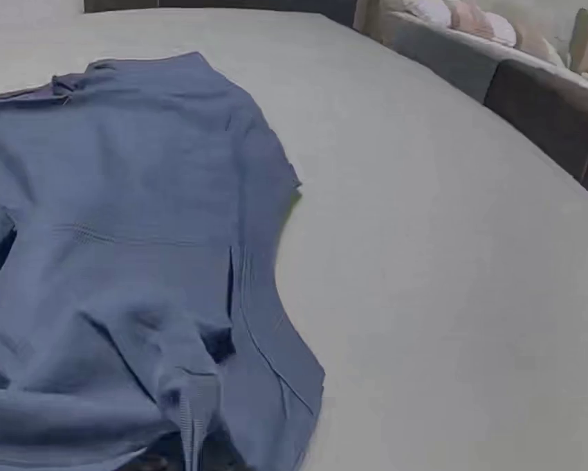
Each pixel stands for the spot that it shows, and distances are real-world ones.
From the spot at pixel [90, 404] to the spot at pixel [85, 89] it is 35.9 cm.
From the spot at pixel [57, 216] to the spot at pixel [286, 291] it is 13.4 cm.
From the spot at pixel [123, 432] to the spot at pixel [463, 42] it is 223.8 cm.
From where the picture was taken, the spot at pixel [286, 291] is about 20.1 cm away.
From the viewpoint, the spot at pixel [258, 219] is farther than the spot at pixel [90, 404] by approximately 12.3 cm.
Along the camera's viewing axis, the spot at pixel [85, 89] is 36.1 cm out.
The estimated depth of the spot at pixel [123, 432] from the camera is 11.7 cm.
